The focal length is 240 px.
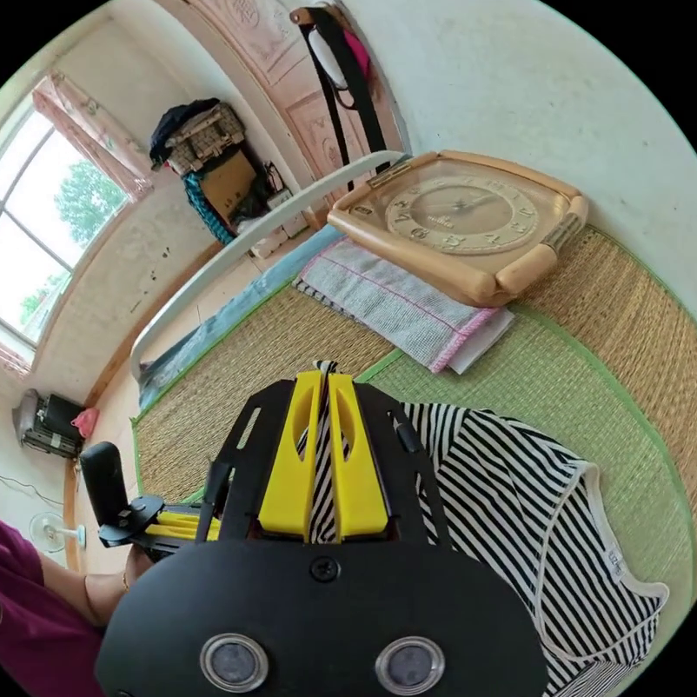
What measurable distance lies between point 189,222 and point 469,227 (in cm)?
290.4

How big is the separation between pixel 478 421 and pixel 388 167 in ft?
2.02

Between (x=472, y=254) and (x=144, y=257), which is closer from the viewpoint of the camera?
(x=472, y=254)

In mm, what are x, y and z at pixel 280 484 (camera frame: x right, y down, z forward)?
(-20, 40, 63)

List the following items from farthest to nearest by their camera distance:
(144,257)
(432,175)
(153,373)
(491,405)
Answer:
(144,257), (153,373), (432,175), (491,405)

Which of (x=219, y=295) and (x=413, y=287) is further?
(x=219, y=295)

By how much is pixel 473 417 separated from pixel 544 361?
0.409 ft

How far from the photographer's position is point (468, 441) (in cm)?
23.4

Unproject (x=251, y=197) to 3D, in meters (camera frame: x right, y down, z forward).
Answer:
(-0.741, -1.240, 1.680)

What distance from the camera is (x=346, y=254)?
0.46m

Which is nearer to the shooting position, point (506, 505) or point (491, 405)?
point (506, 505)

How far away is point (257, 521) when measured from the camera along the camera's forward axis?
0.174ft

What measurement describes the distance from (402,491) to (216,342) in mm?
537

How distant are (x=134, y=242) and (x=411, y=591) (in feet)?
10.31

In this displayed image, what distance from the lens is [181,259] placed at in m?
2.31

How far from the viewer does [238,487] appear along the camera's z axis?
0.06 meters

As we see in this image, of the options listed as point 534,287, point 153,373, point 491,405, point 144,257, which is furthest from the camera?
point 144,257

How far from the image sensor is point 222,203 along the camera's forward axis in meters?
1.65

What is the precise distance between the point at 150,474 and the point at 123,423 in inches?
87.42

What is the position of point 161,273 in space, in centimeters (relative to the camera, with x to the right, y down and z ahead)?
(-211.0, -94.2, 223.0)

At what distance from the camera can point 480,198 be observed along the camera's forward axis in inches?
13.95

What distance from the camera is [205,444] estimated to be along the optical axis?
0.37 meters

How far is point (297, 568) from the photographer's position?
0.04 m
